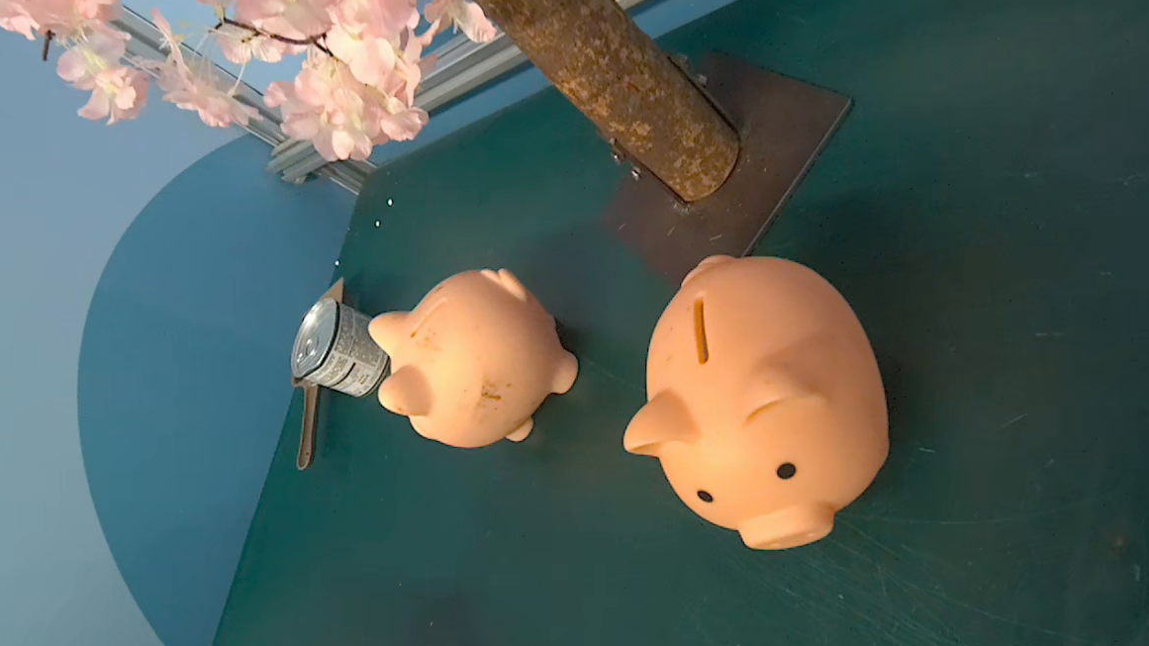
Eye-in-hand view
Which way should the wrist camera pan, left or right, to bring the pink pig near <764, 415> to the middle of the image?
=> right
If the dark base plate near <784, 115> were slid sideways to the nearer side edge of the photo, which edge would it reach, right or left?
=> right
